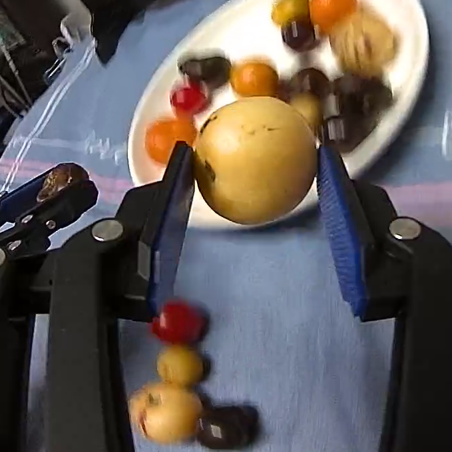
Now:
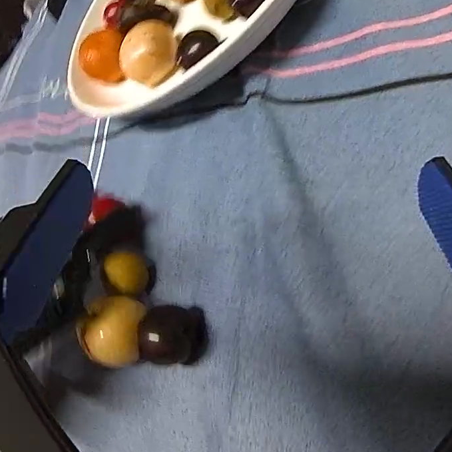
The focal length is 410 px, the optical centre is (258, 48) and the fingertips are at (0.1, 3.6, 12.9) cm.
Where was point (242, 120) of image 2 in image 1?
[313, 250]
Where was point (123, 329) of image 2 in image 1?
[181, 419]
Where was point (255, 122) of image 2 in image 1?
[327, 255]
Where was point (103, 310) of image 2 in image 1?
[164, 399]
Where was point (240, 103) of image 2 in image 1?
[312, 229]
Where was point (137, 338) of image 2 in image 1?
[195, 427]
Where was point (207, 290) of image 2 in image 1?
[262, 391]
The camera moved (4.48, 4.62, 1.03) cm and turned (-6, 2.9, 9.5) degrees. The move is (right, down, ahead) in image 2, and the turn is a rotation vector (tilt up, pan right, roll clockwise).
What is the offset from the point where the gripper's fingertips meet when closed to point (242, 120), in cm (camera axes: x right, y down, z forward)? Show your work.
Match in image 1: (313, 250)
Lens distortion: too large to triangulate
Estimated depth ≈ 21.3 cm
Right of the camera = (x − centre x) × depth ÷ focal length = (242 − 258) × 21.3 ÷ 410 = -0.8 cm
Down from the camera = (y − centre y) × depth ÷ focal length = (120 − 48) × 21.3 ÷ 410 = 3.7 cm
Offset = (right, down, depth) − fingertips = (-0.8, 3.7, 21.3) − (0.1, 3.6, 12.9) = (-0.9, 0.1, 8.4) cm
Would the fingertips close on that exact spot? no
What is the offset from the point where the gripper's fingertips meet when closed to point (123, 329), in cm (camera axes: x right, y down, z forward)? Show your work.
Match in image 1: (181, 419)
Lens distortion: too large to triangulate
Estimated depth ≈ 14.7 cm
Right of the camera ≈ -6.2 cm
Down from the camera ≈ 12.8 cm
Offset = (right, down, depth) − fingertips = (-6.2, 12.8, 14.7) − (0.1, 3.6, 12.9) = (-6.3, 9.2, 1.8) cm
Would the fingertips close on that exact spot? no
